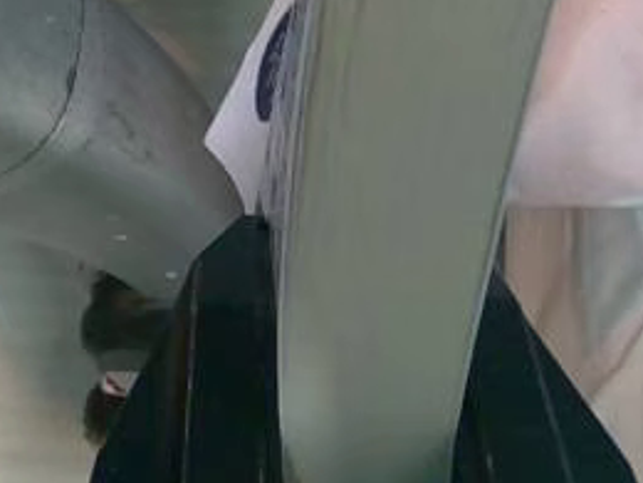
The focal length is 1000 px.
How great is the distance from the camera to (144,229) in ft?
1.207

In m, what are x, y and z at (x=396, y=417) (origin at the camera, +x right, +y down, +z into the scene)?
(0.005, 0.012, 0.073)

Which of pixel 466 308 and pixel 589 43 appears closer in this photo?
pixel 466 308

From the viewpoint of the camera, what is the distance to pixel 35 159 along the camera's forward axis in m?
0.311

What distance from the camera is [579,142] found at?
16.74 inches

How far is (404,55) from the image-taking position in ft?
0.202

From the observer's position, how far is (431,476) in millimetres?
75

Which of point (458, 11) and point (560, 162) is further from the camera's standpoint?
point (560, 162)

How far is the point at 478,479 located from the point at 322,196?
0.023 metres

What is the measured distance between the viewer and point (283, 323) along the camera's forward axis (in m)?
0.070

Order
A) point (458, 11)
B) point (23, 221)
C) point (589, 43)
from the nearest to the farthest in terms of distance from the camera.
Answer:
1. point (458, 11)
2. point (23, 221)
3. point (589, 43)

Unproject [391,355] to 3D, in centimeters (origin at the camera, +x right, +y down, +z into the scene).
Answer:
(0.5, 0.7, 7.0)

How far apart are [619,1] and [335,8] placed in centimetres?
39.0

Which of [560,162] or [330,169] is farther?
[560,162]

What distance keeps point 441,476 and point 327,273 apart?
0.018 metres

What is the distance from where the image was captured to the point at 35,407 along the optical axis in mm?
865

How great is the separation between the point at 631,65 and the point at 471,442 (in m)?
0.371

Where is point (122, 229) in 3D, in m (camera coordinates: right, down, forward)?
(-0.073, -0.005, 0.363)

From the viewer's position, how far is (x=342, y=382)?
0.234 feet

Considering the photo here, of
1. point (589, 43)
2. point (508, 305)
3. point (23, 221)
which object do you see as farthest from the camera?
point (589, 43)

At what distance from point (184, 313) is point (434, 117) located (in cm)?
2.8

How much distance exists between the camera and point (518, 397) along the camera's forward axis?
0.251 feet
